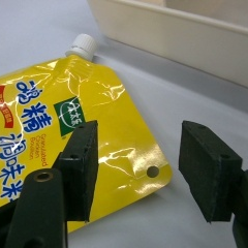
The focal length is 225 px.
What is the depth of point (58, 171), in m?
0.069
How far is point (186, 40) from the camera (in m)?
0.146
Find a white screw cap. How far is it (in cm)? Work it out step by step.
Pixel: (81, 45)
Edges: (73, 44), (95, 49)
Size in pixels = sqrt((95 - 73)**2 + (49 - 44)**2) = 23 px
True size ~ 1.8 cm
Depth = focal length * true size / size in pixels = 225 * 1.8 / 23 = 17.6 cm
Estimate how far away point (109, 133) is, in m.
0.142
